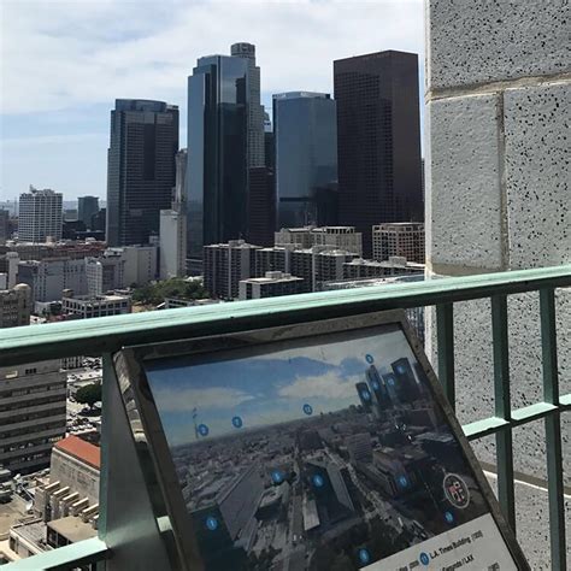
**Question:** how far the point at <119, 455> from the horizontal railing bar at <516, 418>
Answer in cm. No need to be exact.
**Answer:** 107 cm

**Question:** how far the point at <554, 183> from the railing post at <504, 406>
Answer in cm. No need to be exact.
**Answer:** 64 cm

**Question:** how far the point at <241, 407> from the point at <393, 446>
Answer in cm. No need to be exact.
**Answer:** 41 cm

**Question:** How much distance separates the camera from the railing post at <504, 406> in cm? No need to be exact.
**Answer:** 270 cm

**Question:** does the horizontal railing bar at <516, 418> sit further than 120 cm away from the lens
Reply YES or NO.
**Answer:** YES

**Question:** Compute the depth of the point at <119, 455> in camera coordinates. Answer in cm. No need to be exact.
**Answer:** 260 cm

